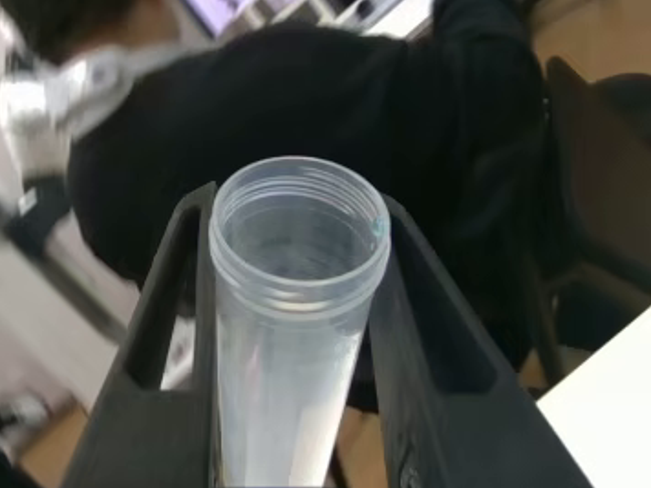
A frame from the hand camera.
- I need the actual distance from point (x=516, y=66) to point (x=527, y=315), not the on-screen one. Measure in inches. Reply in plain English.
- Around 12 inches, point to point.
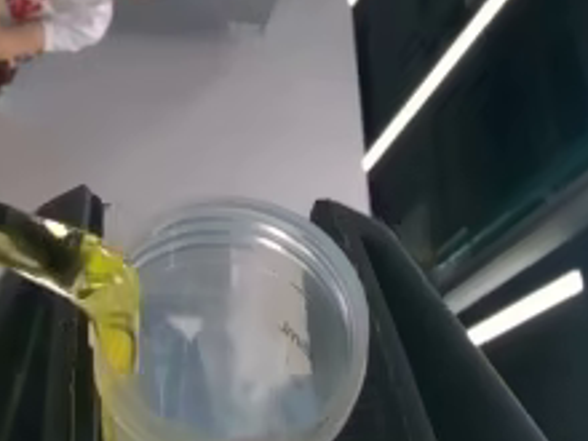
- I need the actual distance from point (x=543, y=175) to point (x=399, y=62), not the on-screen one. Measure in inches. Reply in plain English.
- Around 70 inches, point to point.
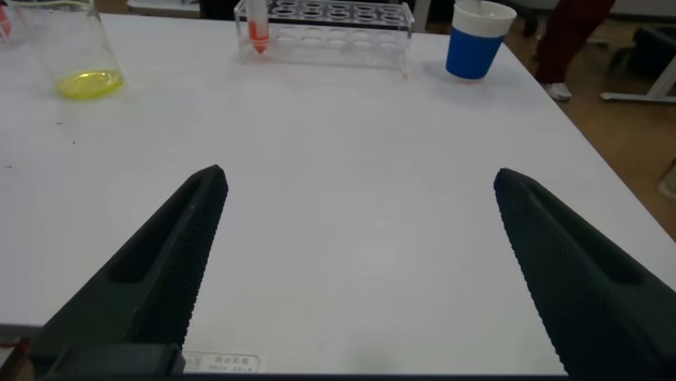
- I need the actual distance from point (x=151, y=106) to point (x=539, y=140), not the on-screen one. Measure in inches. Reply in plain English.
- Around 18 inches, point to point.
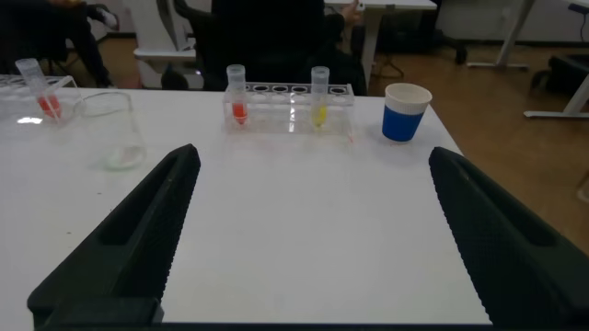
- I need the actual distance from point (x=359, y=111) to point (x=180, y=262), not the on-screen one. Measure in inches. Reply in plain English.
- Around 18 inches, point to point.
